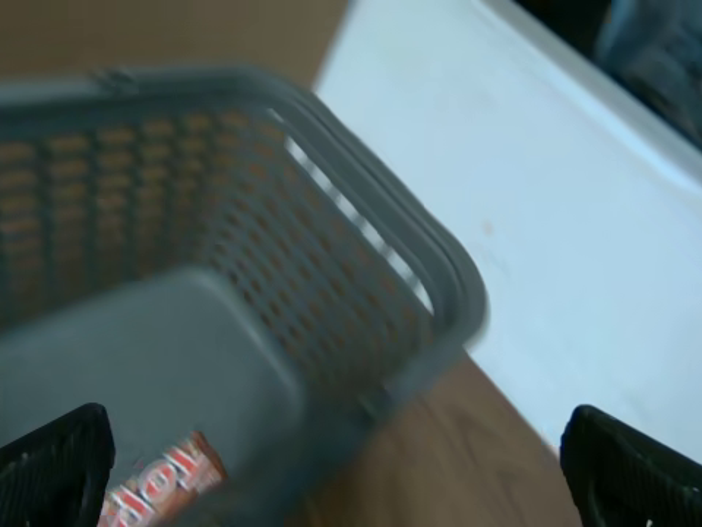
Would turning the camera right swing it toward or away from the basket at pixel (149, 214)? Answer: away from
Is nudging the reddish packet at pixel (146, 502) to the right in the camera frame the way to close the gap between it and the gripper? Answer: yes
